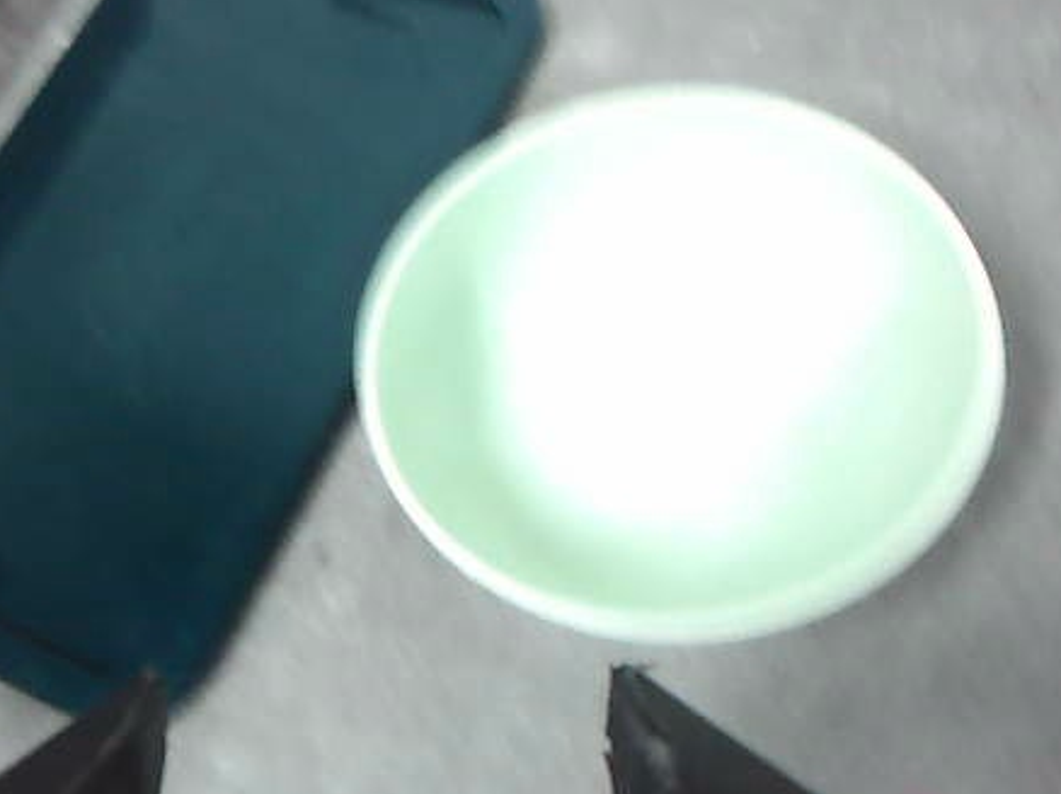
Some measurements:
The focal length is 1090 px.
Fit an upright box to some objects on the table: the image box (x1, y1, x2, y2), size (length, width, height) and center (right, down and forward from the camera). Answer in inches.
1. light green bowl: [356, 87, 1003, 641]; [5.3, 5.3, 2.1]; [1.2, -0.2, 11.0] in

